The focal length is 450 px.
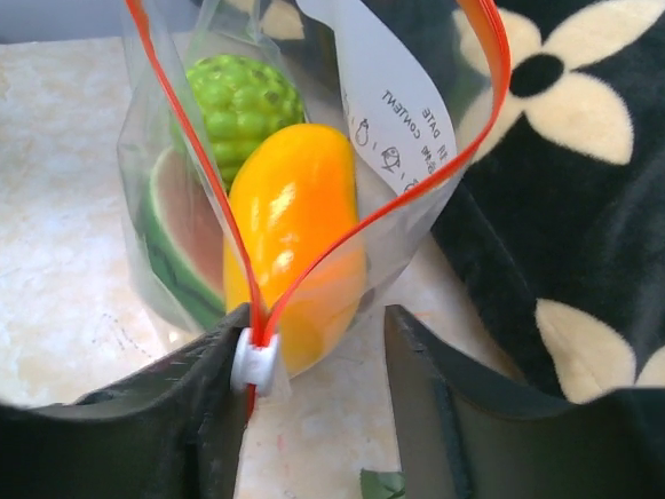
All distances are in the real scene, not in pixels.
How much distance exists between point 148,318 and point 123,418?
0.284m

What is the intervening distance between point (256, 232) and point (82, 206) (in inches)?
11.14

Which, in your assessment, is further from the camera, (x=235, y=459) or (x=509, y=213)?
(x=509, y=213)

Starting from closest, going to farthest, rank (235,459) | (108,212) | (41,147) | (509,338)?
1. (235,459)
2. (509,338)
3. (108,212)
4. (41,147)

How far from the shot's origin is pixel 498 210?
11.70 inches

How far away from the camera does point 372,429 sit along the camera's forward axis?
0.941 ft

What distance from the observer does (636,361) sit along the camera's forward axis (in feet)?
0.776

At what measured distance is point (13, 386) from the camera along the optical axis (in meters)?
0.283

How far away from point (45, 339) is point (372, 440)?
23.3cm

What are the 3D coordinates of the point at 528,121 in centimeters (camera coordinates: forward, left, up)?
(28.8, -12.6, 8.2)

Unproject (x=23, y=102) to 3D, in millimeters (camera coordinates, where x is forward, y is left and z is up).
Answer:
(470, 327, 156)

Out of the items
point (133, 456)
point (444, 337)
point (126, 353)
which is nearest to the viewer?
point (133, 456)

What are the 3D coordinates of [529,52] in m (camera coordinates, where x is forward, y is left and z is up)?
(0.298, -0.131, 0.131)

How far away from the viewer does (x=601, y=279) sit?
0.241 metres

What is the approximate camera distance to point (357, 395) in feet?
0.988

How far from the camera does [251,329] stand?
0.128 meters

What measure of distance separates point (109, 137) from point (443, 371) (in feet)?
1.486

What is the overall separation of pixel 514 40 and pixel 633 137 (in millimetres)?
106

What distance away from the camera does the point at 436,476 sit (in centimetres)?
8.2

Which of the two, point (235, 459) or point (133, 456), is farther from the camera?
point (235, 459)

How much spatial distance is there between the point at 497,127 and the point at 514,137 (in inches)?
0.62

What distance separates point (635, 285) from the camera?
236 millimetres

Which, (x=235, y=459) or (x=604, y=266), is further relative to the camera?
(x=604, y=266)
